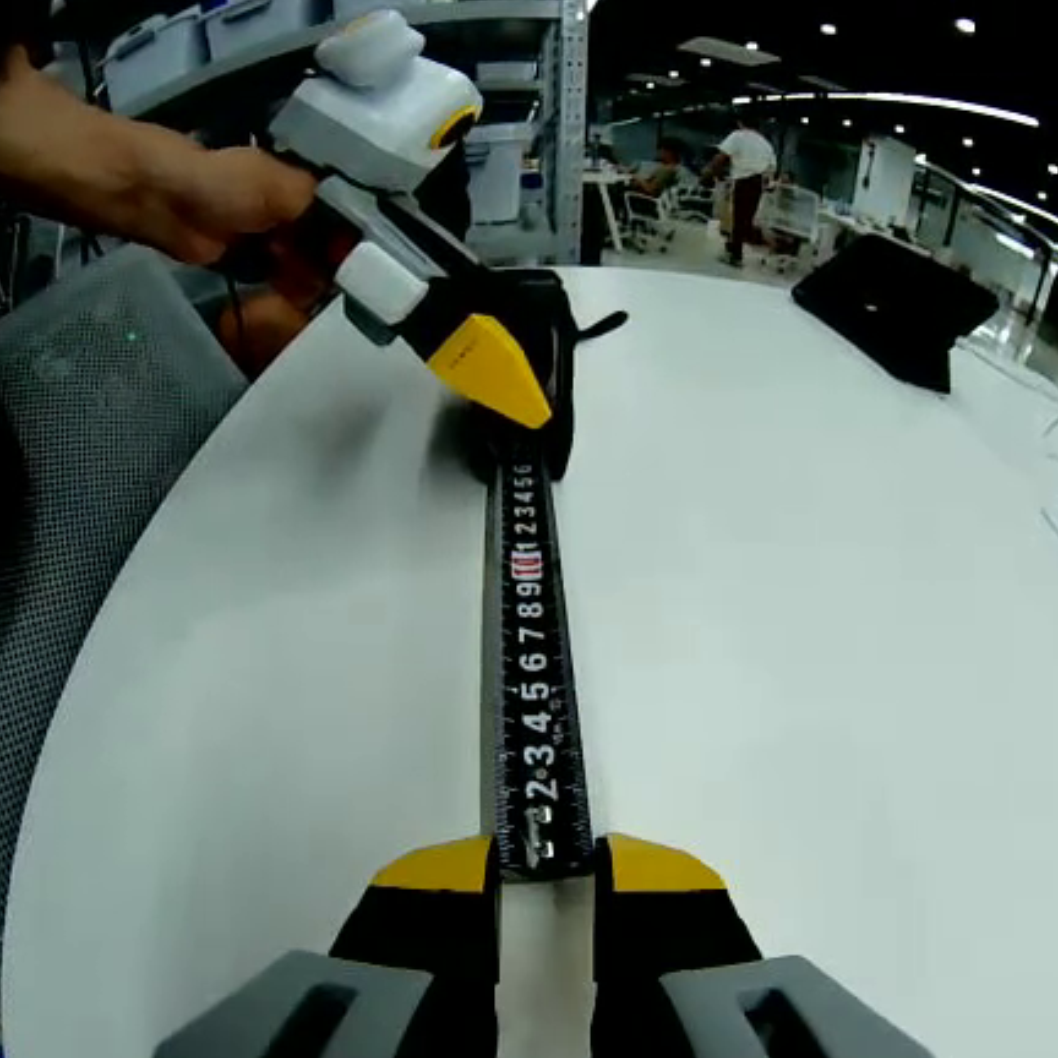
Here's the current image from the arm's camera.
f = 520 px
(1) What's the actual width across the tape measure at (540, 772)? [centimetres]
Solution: ~2.2 cm.
